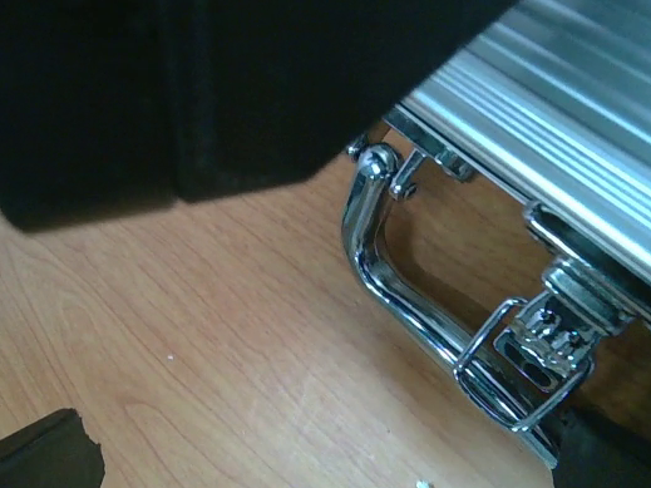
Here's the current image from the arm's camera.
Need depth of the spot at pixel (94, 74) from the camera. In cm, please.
~2.5 cm.

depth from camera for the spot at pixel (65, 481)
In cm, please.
~7.9 cm.

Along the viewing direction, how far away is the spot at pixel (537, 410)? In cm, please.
~10.0 cm.

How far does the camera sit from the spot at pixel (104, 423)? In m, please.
~0.184 m.

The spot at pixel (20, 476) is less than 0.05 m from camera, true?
No.

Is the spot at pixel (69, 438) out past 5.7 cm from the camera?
Yes.

